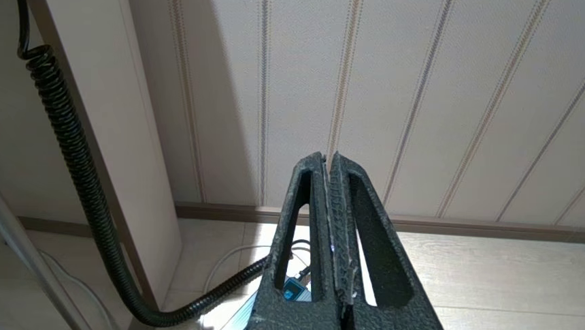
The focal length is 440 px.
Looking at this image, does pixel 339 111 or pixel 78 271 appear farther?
pixel 78 271

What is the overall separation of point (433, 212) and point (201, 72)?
0.52 m

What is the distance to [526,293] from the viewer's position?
31.88 inches

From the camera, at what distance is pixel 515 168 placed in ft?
2.44

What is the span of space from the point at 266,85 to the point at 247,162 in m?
0.19

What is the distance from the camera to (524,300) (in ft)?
2.63

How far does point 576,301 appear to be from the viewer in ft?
2.63

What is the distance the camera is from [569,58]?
1.920 feet

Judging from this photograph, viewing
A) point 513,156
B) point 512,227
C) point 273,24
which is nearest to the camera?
point 273,24

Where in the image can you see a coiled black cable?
(77,163)

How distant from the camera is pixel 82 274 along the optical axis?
2.724ft

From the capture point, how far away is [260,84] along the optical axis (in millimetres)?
685

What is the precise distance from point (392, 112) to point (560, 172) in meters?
0.32

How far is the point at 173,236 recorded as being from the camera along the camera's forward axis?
83.0 cm

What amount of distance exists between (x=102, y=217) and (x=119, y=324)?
1.157 feet

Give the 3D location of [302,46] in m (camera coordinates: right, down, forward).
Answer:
(0.013, -0.168, 0.630)

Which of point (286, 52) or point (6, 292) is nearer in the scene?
point (286, 52)

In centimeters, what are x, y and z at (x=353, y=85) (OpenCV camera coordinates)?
(9.1, -11.9, 66.8)
